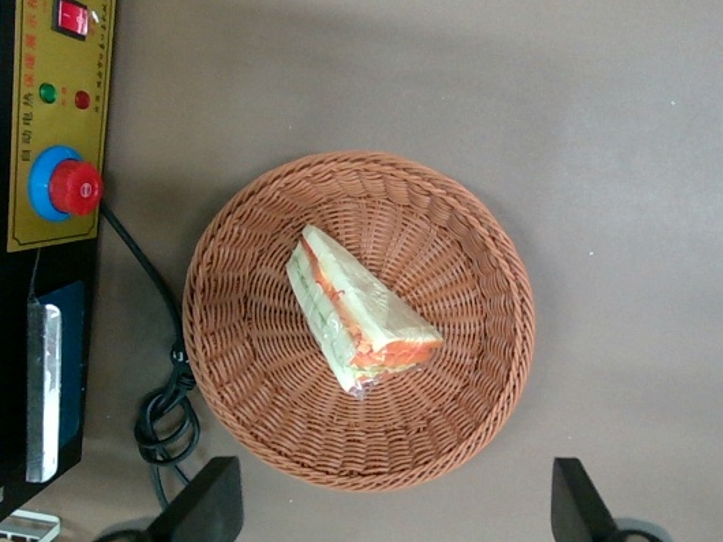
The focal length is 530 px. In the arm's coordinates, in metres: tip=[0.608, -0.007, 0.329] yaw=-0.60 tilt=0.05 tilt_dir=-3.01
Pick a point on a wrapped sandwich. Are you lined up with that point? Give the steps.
Wrapped sandwich: at (358, 311)
Where the gripper would land: (436, 287)
Error right in the picture ≈ -0.054 m
Error up in the picture ≈ -0.001 m
Picture right, in the arm's axes = (cos(yaw), sin(yaw)) = (cos(-0.60), sin(-0.60)) = (0.825, -0.565)
Picture up, in the arm's axes = (-sin(yaw), cos(yaw)) = (0.565, 0.825)
Move = error right × picture right + error up × picture up = -0.054 × (0.825, -0.565) + (-0.001) × (0.565, 0.825) = (-0.045, 0.030) m
Target = tip + move = (0.608, -0.007) + (-0.045, 0.030) = (0.563, 0.023) m
Length of the move = √((-0.045)² + 0.030²) = 0.054 m
Lined up (within 0.02 m)? 0.054 ≥ 0.02, so no
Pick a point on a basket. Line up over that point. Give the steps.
Basket: at (464, 414)
Where the gripper would land: (436, 287)
Error right in the picture ≈ 0.023 m
Error up in the picture ≈ -0.114 m
Picture right, in the arm's axes = (cos(yaw), sin(yaw)) = (cos(-0.60), sin(-0.60)) = (0.825, -0.565)
Picture up, in the arm's axes = (-sin(yaw), cos(yaw)) = (0.565, 0.825)
Move = error right × picture right + error up × picture up = 0.023 × (0.825, -0.565) + (-0.114) × (0.565, 0.825) = (-0.045, -0.107) m
Target = tip + move = (0.608, -0.007) + (-0.045, -0.107) = (0.563, -0.114) m
Length of the move = √((-0.045)² + (-0.107)²) = 0.116 m
Lined up to begin with (within 0.02 m)? 0.116 ≥ 0.02, so no
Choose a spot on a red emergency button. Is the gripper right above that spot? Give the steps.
Red emergency button: at (72, 187)
Where the gripper would land: (436, 287)
Error right in the picture ≈ -0.275 m
Error up in the picture ≈ 0.090 m
Picture right, in the arm's axes = (cos(yaw), sin(yaw)) = (cos(-0.60), sin(-0.60)) = (0.825, -0.565)
Picture up, in the arm's axes = (-sin(yaw), cos(yaw)) = (0.565, 0.825)
Move = error right × picture right + error up × picture up = -0.275 × (0.825, -0.565) + 0.090 × (0.565, 0.825) = (-0.176, 0.230) m
Target = tip + move = (0.608, -0.007) + (-0.176, 0.230) = (0.432, 0.223) m
Length of the move = √((-0.176)² + 0.230²) = 0.290 m
Lined up (within 0.02 m)? 0.290 ≥ 0.02, so no
